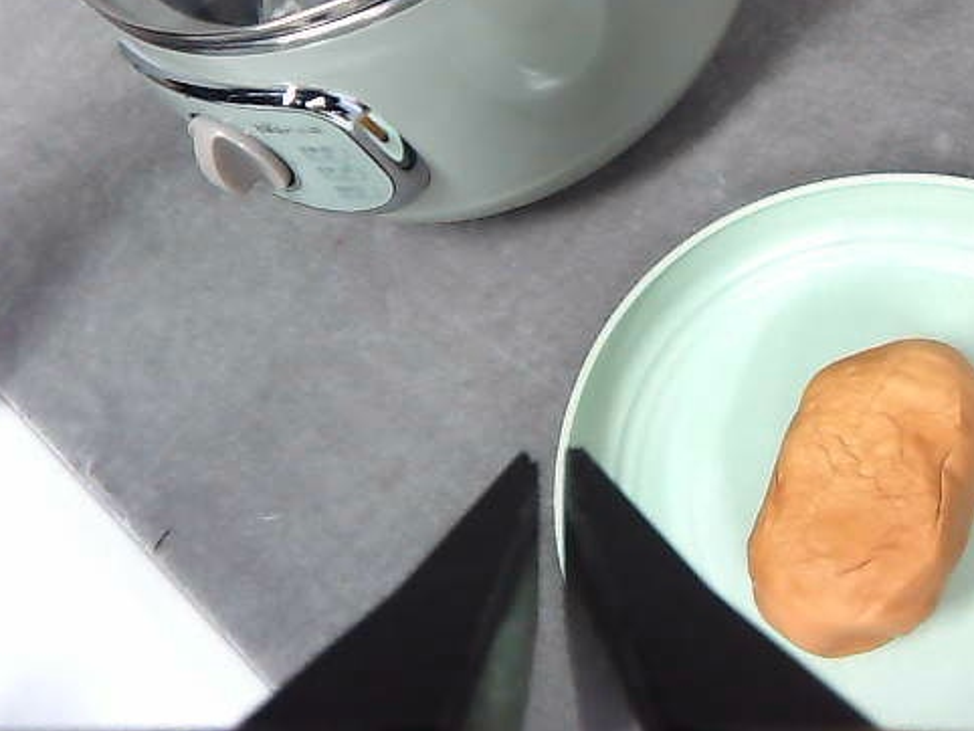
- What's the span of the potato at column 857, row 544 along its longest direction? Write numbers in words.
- nine centimetres
